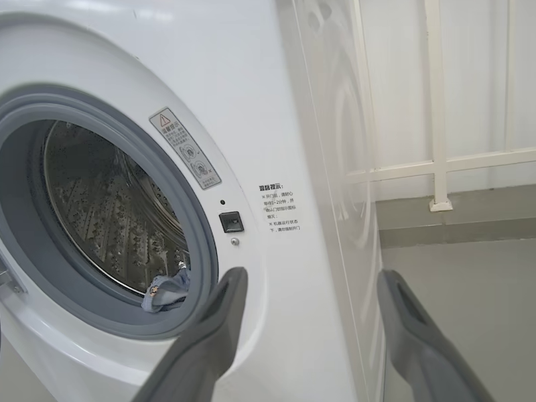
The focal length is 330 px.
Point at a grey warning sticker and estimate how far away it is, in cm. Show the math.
Location: (176, 135)
Opposite edges: (158, 113), (214, 185)
Size in pixels = sqrt((214 - 158)^2 + (185 - 113)^2) = 91 px
Physical size: about 8.0 cm
Depth = focal length * physical size / size in pixels = 330 * 8.0 / 91 = 29.0 cm
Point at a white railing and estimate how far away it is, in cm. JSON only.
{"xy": [441, 165], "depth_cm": 97.4}
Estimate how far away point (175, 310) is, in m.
0.413
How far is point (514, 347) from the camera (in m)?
0.630
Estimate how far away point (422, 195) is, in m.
1.089
